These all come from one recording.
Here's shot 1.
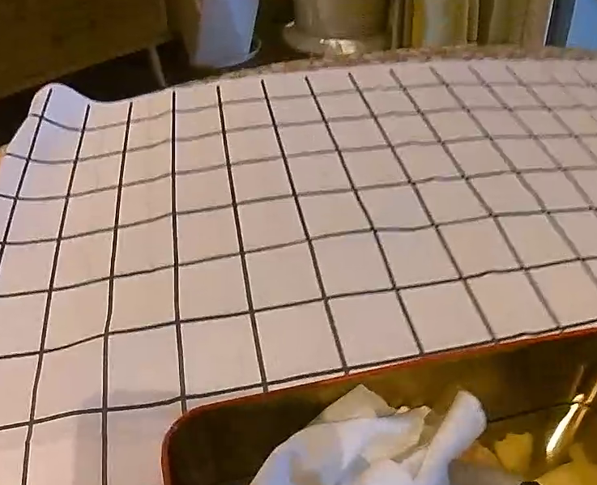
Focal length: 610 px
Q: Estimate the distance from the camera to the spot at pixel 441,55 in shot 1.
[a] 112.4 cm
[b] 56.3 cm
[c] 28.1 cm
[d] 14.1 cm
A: b
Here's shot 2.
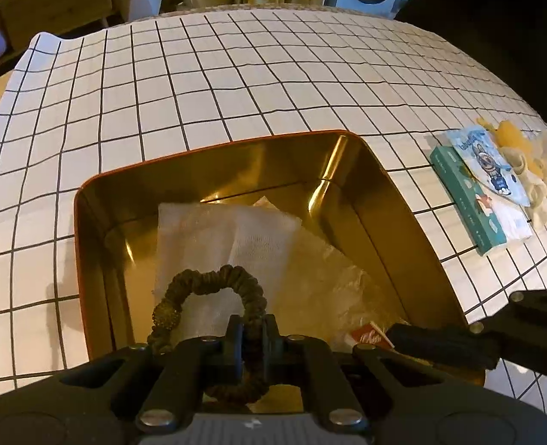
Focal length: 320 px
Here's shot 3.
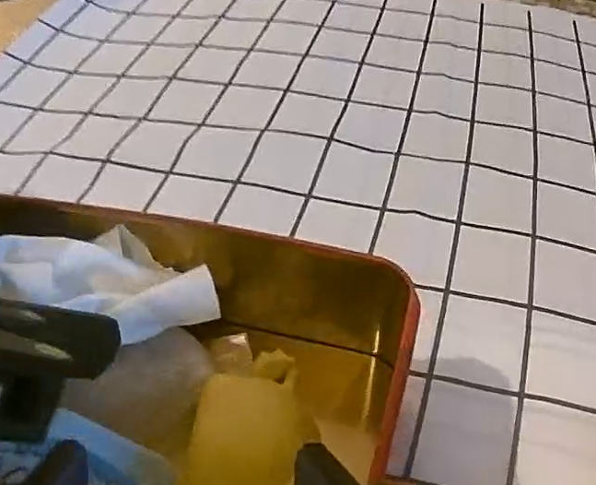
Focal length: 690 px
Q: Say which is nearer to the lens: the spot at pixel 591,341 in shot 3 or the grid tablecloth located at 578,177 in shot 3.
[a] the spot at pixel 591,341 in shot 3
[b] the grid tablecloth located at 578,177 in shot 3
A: a
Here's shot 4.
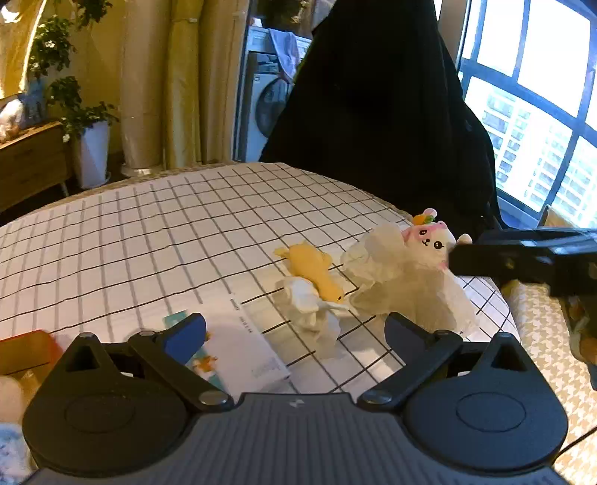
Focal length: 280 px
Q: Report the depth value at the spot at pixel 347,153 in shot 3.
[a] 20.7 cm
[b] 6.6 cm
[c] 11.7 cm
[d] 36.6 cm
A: d
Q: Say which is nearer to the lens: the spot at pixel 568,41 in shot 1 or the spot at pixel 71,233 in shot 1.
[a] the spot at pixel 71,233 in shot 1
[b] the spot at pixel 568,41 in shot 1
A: a
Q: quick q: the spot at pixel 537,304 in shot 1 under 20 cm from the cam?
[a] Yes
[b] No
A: b
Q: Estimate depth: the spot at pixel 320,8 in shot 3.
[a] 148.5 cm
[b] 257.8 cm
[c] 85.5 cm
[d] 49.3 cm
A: d
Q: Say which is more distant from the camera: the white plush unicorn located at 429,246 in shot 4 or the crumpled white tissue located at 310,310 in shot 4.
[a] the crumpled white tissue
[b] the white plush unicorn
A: b
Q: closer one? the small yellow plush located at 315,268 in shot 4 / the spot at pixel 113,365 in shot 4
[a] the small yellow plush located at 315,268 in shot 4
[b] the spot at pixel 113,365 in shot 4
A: b
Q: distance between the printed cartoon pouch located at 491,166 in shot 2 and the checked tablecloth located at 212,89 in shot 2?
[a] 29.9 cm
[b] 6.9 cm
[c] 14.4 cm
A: a
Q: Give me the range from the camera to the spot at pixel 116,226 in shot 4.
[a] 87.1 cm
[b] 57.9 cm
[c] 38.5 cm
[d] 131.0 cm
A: c
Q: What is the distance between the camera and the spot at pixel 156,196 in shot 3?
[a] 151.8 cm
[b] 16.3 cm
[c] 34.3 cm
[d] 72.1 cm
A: c
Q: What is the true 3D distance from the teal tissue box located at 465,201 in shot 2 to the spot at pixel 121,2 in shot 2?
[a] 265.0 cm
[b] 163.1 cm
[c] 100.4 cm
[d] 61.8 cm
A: b
